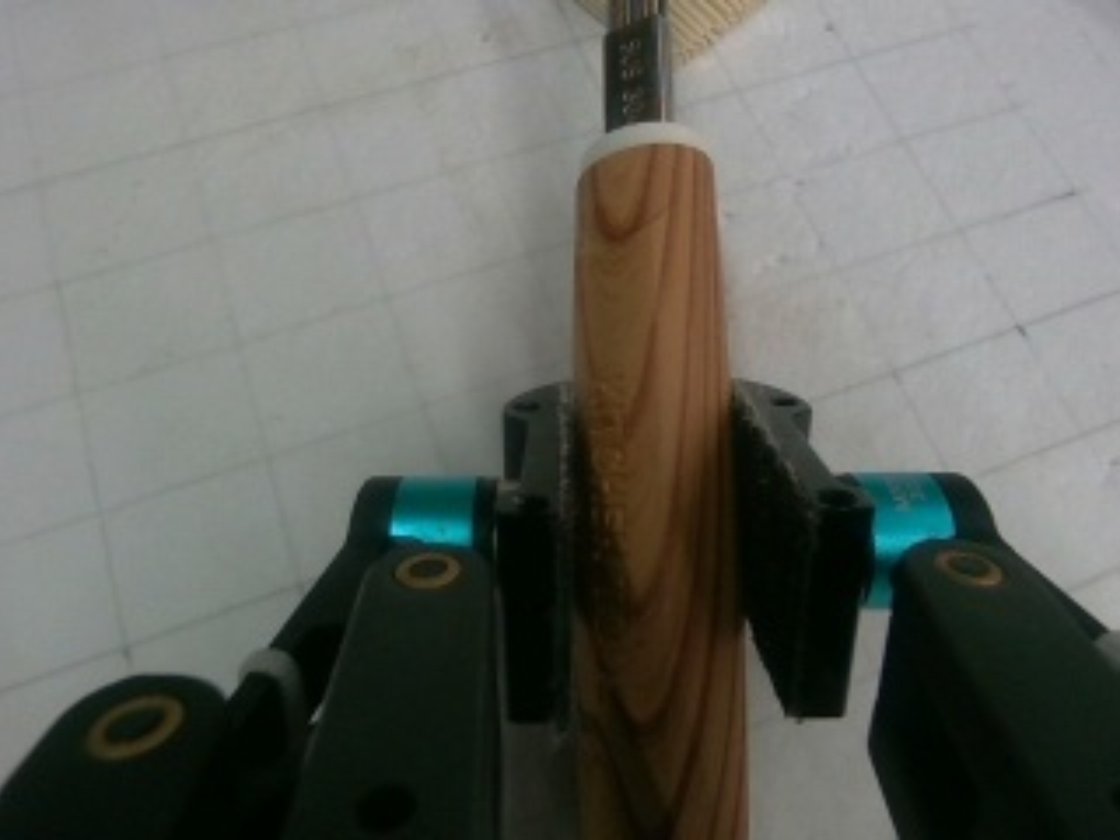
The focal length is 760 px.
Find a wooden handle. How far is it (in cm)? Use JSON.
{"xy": [659, 656], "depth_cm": 7.4}
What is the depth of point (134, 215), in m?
0.125
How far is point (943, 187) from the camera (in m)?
0.133
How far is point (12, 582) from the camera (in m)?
0.106
